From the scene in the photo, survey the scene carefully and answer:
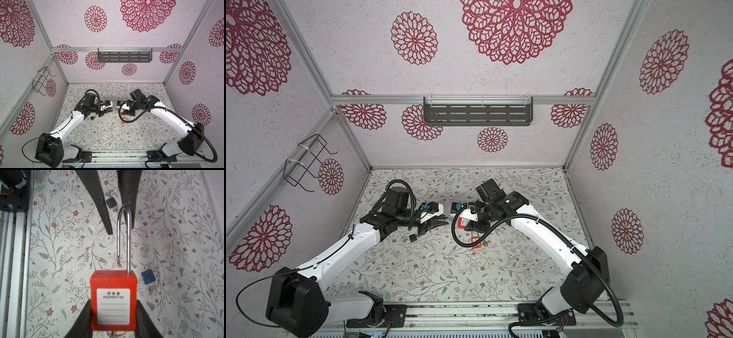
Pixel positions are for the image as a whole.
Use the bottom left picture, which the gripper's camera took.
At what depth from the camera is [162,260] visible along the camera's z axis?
33.3 centimetres

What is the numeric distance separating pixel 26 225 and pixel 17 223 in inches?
0.82

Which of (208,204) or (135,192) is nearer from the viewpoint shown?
(135,192)

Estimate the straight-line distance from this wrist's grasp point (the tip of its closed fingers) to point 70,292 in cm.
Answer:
22.9

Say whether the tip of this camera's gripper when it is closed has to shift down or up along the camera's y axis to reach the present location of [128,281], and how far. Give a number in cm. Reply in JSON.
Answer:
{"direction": "up", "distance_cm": 2.7}

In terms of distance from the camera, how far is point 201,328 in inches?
12.35

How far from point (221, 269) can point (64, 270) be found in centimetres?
57.3

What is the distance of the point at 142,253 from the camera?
327 millimetres

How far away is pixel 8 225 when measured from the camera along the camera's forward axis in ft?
0.937

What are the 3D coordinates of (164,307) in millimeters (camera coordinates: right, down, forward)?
(171, 165, 309)

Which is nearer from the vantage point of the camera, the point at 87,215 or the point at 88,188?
the point at 88,188

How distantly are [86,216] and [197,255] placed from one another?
0.437 meters

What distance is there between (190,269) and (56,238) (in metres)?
0.476

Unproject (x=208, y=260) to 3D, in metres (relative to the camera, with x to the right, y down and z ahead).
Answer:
(0.376, 0.025, 0.358)

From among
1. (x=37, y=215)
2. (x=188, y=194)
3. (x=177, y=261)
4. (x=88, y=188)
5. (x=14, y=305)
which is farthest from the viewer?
(x=188, y=194)

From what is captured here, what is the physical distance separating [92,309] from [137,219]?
33.0 cm

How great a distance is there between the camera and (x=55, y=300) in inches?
10.75

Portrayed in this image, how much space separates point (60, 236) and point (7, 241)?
0.143 metres

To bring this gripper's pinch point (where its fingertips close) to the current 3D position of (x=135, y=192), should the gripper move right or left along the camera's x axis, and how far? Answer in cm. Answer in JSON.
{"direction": "right", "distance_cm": 1.8}

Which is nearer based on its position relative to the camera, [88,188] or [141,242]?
[88,188]

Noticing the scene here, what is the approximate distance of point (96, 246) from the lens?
0.310 m

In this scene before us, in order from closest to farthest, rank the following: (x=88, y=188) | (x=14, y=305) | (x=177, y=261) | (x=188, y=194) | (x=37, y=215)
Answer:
(x=88, y=188), (x=14, y=305), (x=37, y=215), (x=177, y=261), (x=188, y=194)

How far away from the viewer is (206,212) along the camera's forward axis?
39.3cm

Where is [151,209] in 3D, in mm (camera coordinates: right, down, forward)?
(155, -162, 359)

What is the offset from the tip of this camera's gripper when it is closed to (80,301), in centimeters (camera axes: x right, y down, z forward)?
(-9.2, 8.1, 18.5)

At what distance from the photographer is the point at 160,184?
384 millimetres

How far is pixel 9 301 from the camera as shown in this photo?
0.263 meters
